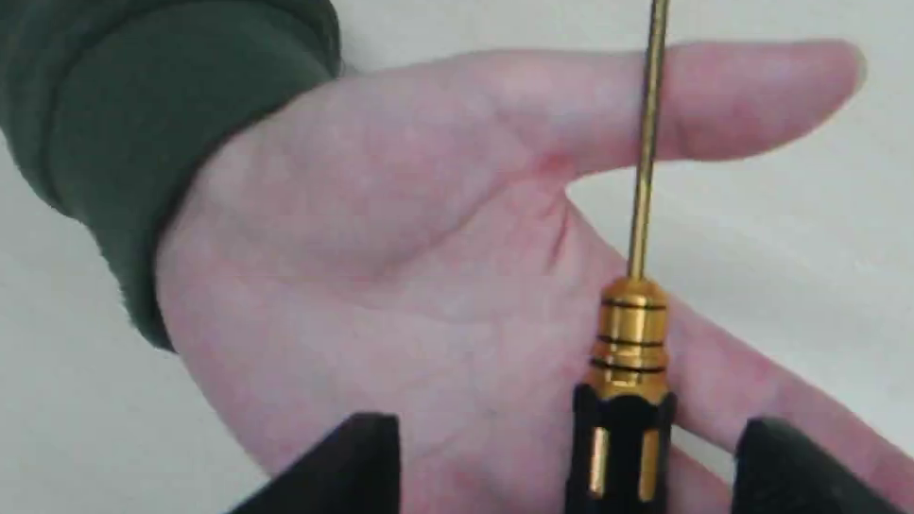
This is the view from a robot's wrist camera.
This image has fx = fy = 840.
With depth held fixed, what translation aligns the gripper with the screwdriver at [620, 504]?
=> Right 0.9 cm, down 1.3 cm.
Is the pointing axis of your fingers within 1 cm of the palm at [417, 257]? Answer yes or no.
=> No.
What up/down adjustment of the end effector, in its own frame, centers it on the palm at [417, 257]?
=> Up 2.1 cm.
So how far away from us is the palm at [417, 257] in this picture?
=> 14.6 cm.
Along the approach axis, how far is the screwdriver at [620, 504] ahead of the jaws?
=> 1.2 cm.
